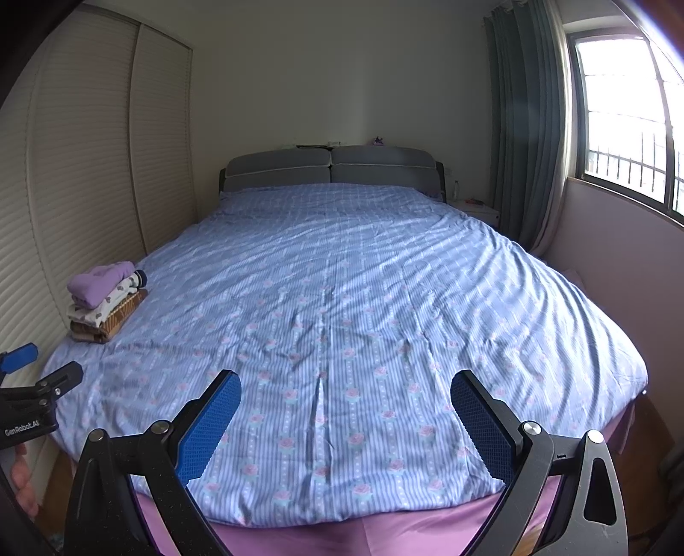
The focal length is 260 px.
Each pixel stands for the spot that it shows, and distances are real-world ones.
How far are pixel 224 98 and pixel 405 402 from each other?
2.73 m

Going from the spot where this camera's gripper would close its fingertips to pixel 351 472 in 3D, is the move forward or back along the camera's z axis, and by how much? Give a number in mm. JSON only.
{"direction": "forward", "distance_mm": 163}

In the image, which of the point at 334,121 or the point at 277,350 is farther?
the point at 334,121

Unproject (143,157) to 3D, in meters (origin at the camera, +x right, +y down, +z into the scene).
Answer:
(-1.491, -1.006, 1.309)

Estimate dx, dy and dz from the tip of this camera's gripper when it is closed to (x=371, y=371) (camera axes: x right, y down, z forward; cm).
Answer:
(4.3, 9.8, 31.1)

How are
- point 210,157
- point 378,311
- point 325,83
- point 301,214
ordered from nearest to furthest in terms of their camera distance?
point 378,311
point 301,214
point 325,83
point 210,157

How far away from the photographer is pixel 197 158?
2.02 meters

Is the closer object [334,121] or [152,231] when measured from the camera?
[152,231]

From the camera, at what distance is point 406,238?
987 millimetres

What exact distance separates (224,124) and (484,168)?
2.54 meters

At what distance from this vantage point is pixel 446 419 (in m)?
0.35

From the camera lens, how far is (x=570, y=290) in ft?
2.07

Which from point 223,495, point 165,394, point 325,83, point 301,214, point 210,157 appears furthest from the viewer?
point 210,157

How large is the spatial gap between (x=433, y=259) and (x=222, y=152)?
2247 millimetres

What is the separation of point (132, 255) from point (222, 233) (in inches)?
36.05

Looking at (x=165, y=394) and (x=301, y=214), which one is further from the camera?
(x=301, y=214)

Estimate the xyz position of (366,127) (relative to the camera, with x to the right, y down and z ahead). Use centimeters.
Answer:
(18.4, -148.7, 200.4)

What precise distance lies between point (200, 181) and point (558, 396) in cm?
287.4

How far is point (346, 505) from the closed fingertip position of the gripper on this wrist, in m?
0.24

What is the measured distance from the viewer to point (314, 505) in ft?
0.80

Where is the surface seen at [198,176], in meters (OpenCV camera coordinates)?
(-1.455, -1.155, 2.111)

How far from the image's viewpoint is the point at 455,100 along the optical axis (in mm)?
1823

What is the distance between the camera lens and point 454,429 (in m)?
0.34

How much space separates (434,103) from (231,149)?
1.94m

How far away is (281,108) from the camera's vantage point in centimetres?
188.2

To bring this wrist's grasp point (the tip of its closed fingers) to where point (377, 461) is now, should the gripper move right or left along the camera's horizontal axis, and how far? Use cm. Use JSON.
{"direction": "right", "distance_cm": 4.2}

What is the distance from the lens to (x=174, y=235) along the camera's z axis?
75.49 inches
